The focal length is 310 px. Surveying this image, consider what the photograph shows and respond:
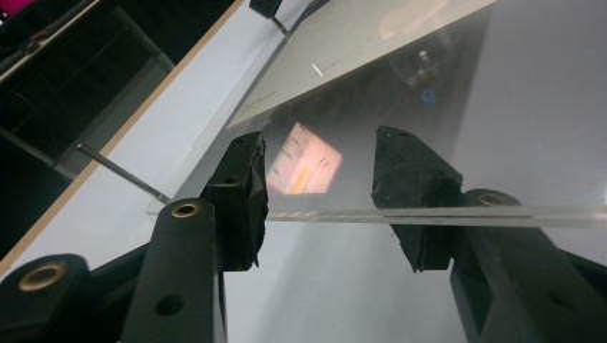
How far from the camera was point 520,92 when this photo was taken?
0.157 metres

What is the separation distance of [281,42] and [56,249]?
300mm

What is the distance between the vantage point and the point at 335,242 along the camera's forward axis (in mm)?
156

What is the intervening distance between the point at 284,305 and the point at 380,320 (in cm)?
4.7

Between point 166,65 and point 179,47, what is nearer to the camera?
point 166,65

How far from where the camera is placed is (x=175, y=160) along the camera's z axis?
0.286m

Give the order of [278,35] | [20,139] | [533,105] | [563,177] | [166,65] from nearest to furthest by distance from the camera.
1. [563,177]
2. [533,105]
3. [278,35]
4. [20,139]
5. [166,65]

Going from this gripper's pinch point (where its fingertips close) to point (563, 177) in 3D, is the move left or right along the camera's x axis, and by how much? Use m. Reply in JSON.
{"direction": "right", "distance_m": 0.099}

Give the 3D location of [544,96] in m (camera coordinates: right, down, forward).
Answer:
(0.117, -0.037, 0.149)

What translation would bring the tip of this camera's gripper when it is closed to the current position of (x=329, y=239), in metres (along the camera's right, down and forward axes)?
(0.009, 0.039, 0.050)

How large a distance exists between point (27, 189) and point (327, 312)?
1.739 metres

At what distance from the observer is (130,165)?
324mm

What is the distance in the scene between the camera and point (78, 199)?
0.335m

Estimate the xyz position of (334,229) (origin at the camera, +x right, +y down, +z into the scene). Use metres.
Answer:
(0.016, 0.030, 0.161)

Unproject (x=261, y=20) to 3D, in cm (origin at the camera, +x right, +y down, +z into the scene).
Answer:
(-5.6, -20.1, 41.0)

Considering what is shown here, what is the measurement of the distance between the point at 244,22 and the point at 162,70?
1.516 metres

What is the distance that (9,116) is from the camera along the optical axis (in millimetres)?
1278

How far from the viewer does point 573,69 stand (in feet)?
0.495

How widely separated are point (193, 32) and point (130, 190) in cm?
236.0

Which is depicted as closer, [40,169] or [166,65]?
[40,169]

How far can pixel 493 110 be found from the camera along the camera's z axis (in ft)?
0.519

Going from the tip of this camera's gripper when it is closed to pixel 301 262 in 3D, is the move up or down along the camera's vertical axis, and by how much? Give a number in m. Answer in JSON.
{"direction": "down", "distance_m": 0.051}

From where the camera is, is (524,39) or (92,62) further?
(92,62)

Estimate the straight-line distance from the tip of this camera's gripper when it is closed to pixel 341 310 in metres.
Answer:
0.071

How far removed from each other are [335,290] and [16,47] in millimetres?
1754

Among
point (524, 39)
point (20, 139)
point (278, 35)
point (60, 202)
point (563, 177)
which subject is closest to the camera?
point (563, 177)

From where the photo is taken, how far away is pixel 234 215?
85 millimetres
